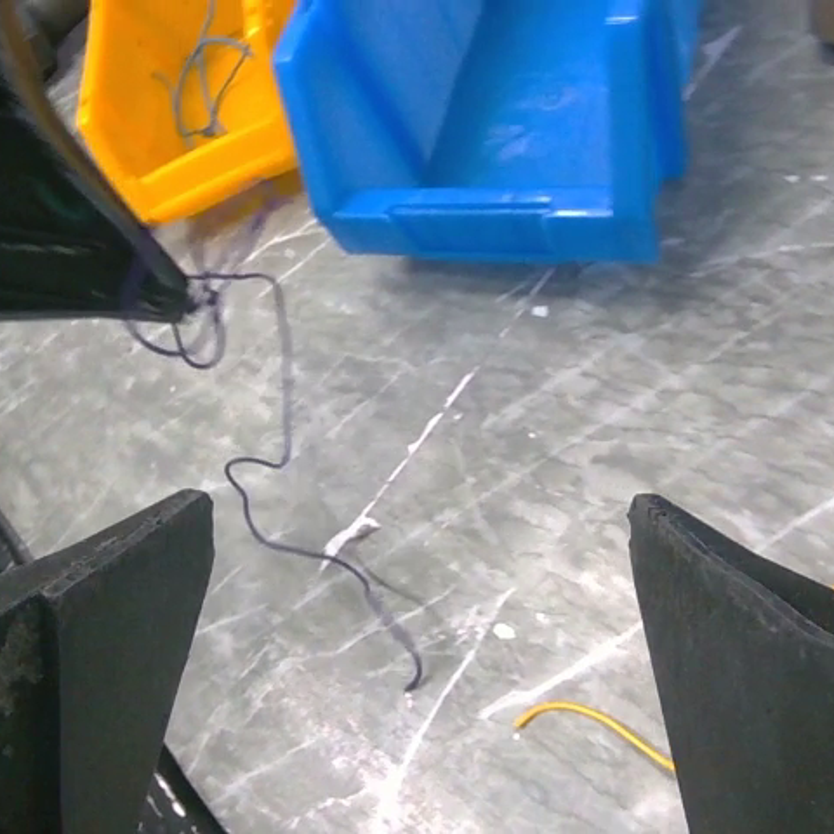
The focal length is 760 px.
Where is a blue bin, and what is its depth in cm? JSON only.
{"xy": [485, 112], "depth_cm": 40.6}
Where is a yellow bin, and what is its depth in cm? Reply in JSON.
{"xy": [195, 157], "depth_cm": 41.8}
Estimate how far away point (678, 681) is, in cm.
11.6
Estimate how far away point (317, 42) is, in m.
0.318
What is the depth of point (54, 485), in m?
0.423
